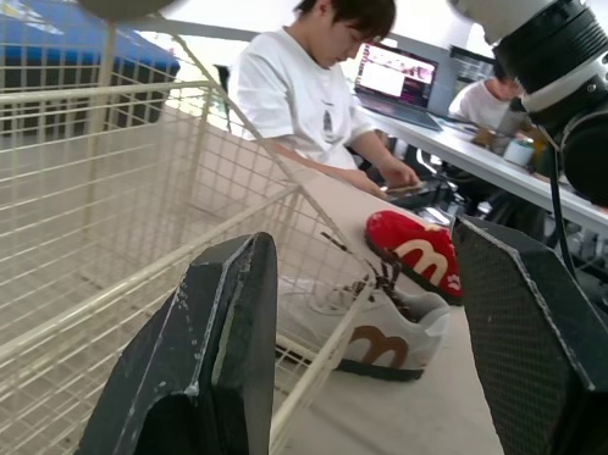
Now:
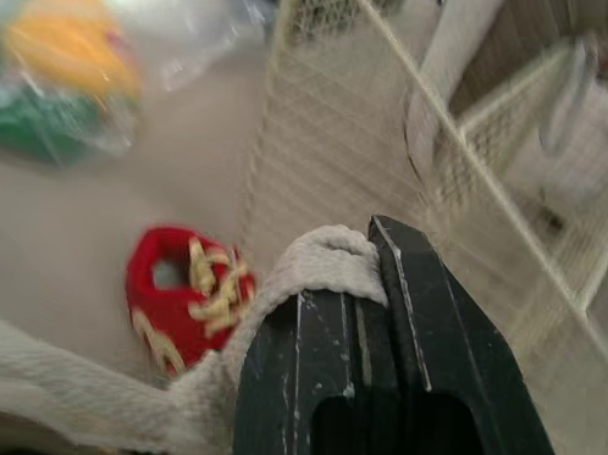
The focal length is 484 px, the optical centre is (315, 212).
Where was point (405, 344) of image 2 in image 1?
on the gripper
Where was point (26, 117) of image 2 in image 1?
out of view
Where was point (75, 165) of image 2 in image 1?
out of view
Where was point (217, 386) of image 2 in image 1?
moved
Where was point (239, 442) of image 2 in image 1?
on the gripper
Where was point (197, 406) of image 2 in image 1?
moved
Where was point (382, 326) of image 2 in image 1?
on the gripper
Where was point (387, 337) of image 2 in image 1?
on the gripper
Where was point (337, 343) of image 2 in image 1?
on the gripper
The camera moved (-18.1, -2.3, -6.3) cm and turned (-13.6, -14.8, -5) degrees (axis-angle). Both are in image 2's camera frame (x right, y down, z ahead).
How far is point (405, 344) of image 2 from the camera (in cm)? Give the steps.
In image 1: it moves with the camera, so can't triangulate
Estimated depth ≈ 6.2 cm
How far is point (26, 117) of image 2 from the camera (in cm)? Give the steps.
In image 1: out of view, so can't triangulate
Estimated depth ≈ 33.9 cm
